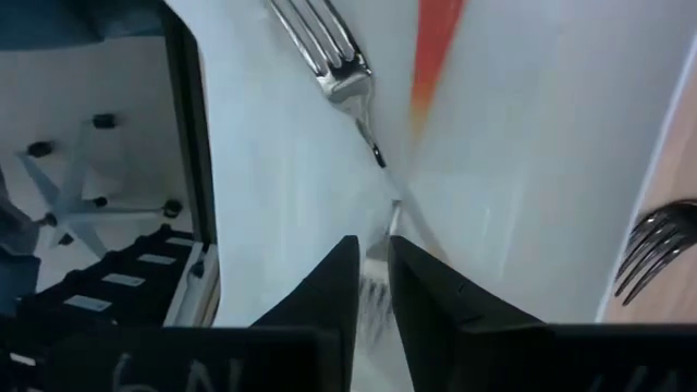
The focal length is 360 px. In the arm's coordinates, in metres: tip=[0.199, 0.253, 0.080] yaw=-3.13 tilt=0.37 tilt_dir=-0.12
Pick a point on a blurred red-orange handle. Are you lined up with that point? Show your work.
Blurred red-orange handle: at (432, 44)
Spot straight below the gripper: (422, 188)
Error right in the picture ~ 0.001 m
Error up in the picture ~ 0.066 m
Picture right, in the arm's axes = (cos(yaw), sin(yaw)) = (cos(-3.13), sin(-3.13)) = (-1.000, -0.012)
Picture up, in the arm's axes = (-sin(yaw), cos(yaw)) = (0.012, -1.000)
Move = error right * picture right + error up * picture up = 0.001 * (-1.000, -0.012) + 0.066 * (0.012, -1.000) = (0.000, -0.066) m
Target = tip + move = (0.199, 0.253) + (0.000, -0.066) = (0.199, 0.187) m
Distance to move = sqrt(0.000**2 + (-0.066)**2) = 0.066 m
Lined up (within 0.02 m)? 0.066 >= 0.02, so no
